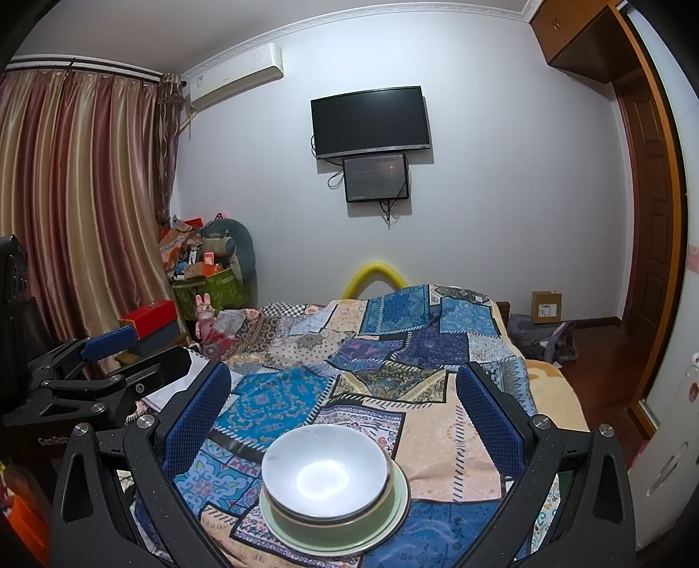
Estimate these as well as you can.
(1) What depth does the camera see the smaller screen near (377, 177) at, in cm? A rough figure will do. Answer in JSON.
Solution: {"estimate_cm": 155}
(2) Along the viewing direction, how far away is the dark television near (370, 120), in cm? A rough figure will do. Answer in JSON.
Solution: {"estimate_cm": 144}
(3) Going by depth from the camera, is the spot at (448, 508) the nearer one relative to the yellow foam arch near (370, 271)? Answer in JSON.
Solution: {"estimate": true}
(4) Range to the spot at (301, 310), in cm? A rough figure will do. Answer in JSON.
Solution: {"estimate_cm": 126}
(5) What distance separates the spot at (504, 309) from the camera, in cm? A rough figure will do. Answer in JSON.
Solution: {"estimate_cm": 105}
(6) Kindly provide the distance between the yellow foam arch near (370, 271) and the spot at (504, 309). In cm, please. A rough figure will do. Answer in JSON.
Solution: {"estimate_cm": 94}
